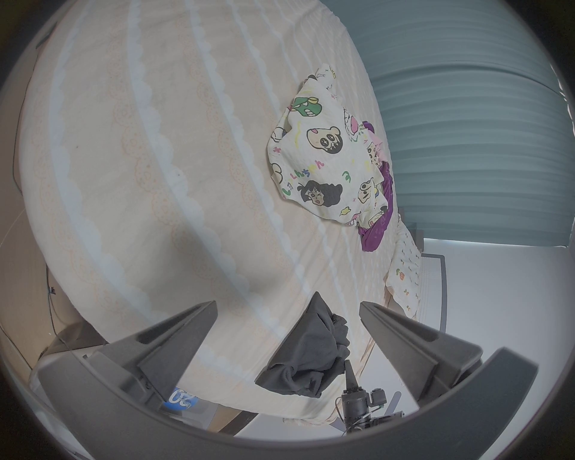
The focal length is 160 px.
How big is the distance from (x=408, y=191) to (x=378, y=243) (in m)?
1.330

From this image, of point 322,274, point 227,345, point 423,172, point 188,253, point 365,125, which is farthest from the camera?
point 423,172

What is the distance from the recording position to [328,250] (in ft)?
0.911

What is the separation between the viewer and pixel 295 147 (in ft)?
0.518

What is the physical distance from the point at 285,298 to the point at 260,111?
244mm

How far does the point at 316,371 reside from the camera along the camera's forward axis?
0.242 m

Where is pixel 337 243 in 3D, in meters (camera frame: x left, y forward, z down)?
(-0.099, 0.301, 0.027)

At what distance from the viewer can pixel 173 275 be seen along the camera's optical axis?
10.5 centimetres

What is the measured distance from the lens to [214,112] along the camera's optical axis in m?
0.120

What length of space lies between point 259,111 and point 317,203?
0.473ft

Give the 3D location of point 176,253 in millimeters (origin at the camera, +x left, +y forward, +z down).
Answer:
(88, 107, 19)

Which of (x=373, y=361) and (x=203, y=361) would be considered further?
(x=373, y=361)

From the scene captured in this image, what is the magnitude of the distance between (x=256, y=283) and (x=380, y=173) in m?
0.359

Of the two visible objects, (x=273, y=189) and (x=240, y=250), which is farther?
(x=273, y=189)

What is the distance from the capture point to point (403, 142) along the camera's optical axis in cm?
105.8

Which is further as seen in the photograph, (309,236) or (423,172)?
(423,172)

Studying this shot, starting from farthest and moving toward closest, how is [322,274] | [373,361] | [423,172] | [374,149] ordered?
[423,172] → [373,361] → [374,149] → [322,274]

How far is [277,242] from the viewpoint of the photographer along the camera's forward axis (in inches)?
7.44

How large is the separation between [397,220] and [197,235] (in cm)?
129.9

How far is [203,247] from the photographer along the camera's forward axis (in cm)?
12.5

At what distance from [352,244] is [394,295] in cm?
70.7

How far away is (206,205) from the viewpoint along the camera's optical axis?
125mm

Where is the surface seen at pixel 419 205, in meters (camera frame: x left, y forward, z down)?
(-1.340, 1.266, -0.247)
